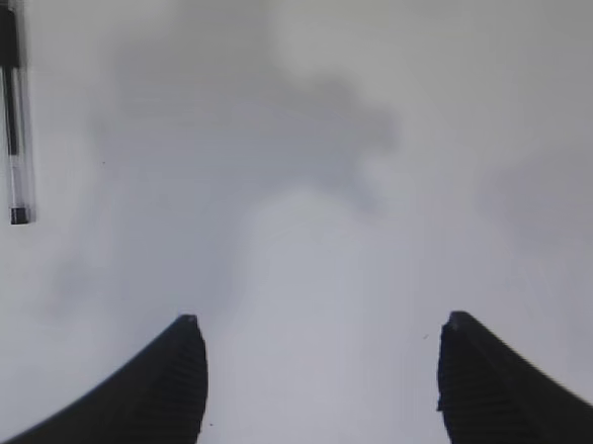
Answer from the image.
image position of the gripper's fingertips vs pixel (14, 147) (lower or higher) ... Lower.
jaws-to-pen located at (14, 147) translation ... Left 16.0 cm, up 0.0 cm and forward 16.5 cm.
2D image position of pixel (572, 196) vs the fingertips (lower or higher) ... Higher.
